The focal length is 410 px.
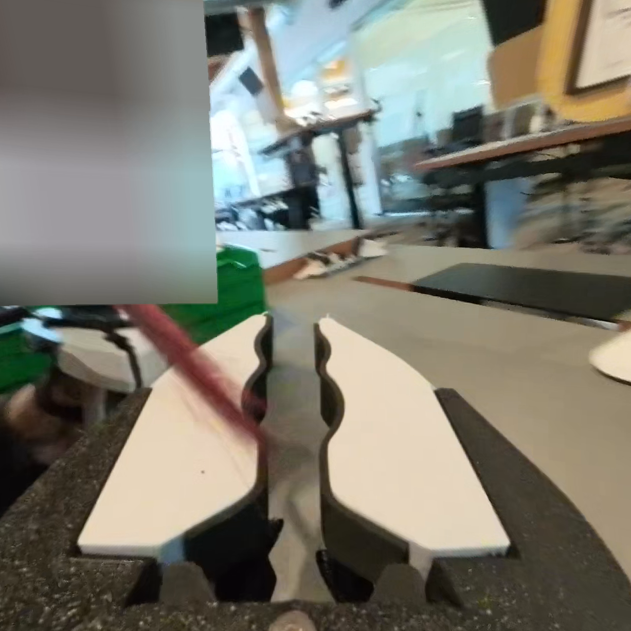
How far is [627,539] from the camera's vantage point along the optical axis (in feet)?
0.55

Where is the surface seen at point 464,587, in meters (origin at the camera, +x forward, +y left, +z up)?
(0.055, -0.020, -0.038)

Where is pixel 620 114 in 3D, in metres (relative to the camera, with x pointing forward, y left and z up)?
(0.299, -0.198, 0.127)

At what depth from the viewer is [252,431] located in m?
0.08

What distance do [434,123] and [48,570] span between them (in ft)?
18.70

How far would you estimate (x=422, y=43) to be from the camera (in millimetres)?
4992

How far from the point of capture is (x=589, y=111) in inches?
12.32

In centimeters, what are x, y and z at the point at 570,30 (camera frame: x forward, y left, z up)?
(32.1, -17.5, 19.4)

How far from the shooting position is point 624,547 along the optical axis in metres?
0.16

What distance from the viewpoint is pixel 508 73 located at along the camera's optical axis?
1.85 m

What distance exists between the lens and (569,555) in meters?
0.06

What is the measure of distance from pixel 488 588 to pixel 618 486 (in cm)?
18.4

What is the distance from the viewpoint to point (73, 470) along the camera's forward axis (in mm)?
69

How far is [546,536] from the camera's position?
0.06m
